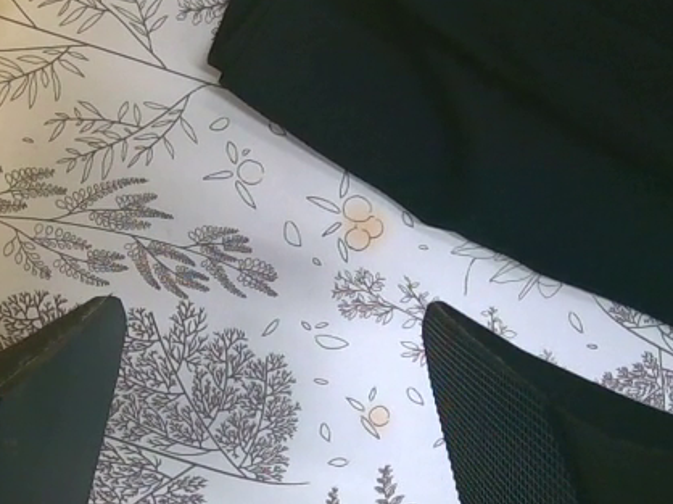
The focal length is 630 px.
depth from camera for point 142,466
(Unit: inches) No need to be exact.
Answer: Approximately 8 inches.
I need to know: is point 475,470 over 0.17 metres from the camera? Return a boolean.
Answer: False
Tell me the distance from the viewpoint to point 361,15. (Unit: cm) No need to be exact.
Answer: Its depth is about 20 centimetres.
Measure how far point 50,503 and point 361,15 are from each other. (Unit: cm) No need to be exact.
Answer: Around 16 centimetres.
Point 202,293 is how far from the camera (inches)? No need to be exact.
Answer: Roughly 8 inches from the viewpoint.
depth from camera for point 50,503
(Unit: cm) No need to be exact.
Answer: I'd estimate 10 centimetres.
